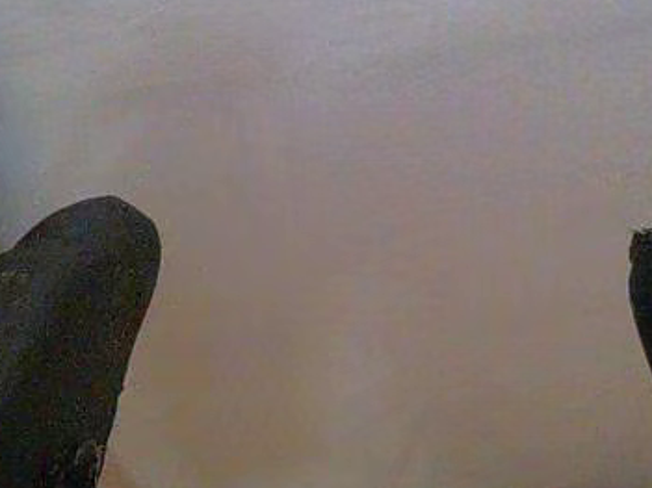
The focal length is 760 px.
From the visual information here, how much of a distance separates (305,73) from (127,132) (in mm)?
80

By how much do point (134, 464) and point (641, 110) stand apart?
0.429 metres

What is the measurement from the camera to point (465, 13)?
0.283 meters

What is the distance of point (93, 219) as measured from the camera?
0.300ft

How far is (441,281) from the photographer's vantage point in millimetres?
413

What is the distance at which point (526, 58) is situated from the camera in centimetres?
30.2

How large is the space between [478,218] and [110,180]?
0.578ft

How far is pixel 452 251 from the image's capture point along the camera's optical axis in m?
0.395

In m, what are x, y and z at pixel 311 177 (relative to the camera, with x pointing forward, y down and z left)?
(0.347, -0.031, 0.007)

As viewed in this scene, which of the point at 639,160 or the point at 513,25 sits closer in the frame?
the point at 513,25

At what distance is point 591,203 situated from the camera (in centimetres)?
37.0

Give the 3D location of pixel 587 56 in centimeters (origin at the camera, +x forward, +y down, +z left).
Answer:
(30.2, -7.6, -10.7)

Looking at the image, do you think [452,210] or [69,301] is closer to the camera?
[69,301]

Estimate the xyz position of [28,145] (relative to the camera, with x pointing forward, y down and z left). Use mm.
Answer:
(317, -41, 125)

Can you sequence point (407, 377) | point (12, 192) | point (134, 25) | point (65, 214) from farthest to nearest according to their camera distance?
point (407, 377) → point (12, 192) → point (134, 25) → point (65, 214)

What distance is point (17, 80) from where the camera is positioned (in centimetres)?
29.1

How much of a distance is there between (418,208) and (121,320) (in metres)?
0.290

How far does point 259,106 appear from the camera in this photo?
1.023 ft

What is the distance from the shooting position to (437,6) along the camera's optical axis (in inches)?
11.00

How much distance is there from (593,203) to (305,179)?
0.143 m

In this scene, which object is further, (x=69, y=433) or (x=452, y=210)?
(x=452, y=210)

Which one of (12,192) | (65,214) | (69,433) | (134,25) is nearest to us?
(69,433)

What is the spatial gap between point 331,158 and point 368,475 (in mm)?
343
